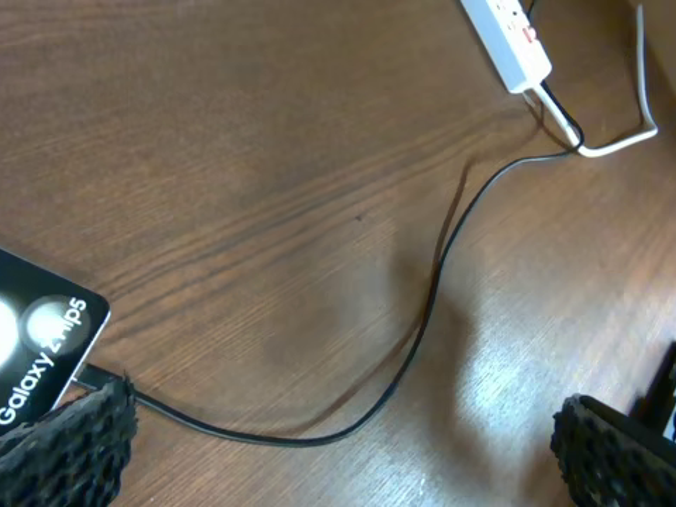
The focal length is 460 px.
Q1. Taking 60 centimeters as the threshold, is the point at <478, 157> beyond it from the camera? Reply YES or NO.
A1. NO

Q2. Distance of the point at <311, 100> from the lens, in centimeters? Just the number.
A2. 32.9

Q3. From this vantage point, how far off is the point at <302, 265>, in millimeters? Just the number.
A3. 294

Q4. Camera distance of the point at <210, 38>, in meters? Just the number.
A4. 0.299

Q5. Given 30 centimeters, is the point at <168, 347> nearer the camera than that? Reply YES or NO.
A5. YES

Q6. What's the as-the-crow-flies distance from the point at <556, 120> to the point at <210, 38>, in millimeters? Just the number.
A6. 376

